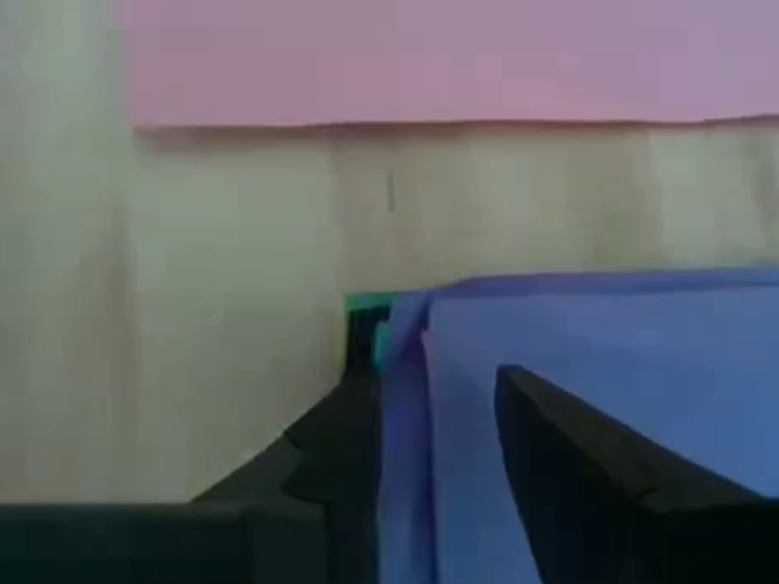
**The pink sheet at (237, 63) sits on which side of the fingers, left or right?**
The answer is left.

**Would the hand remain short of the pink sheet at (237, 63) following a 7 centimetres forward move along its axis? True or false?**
false

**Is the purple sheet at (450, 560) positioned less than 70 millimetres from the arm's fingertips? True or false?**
true

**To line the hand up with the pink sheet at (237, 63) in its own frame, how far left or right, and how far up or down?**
The gripper should go 4.6 centimetres to the left and 6.3 centimetres up.

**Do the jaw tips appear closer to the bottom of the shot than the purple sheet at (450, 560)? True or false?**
False.

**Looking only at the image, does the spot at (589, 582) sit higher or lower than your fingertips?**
The spot at (589, 582) is lower in the image.

